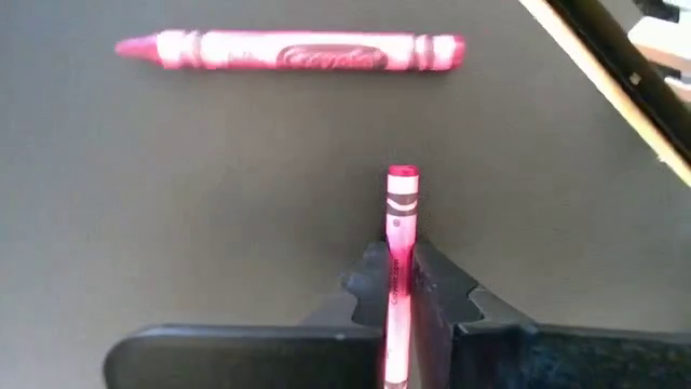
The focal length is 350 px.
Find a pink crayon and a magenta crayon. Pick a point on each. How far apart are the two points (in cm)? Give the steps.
Pink crayon: pixel (404, 176), depth ≈ 9.5 cm
Magenta crayon: pixel (394, 52), depth ≈ 9.3 cm
Gap across the image ≈ 3.3 cm
Depth gap = 9.5 - 9.3 = 0.2 cm
Total distance = sqrt(gap across the image^2 + depth gap^2) = sqrt(3.3^2 + 0.2^2) = 3.3 cm
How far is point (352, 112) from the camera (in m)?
0.10
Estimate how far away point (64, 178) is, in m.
0.10
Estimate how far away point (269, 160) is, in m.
0.10
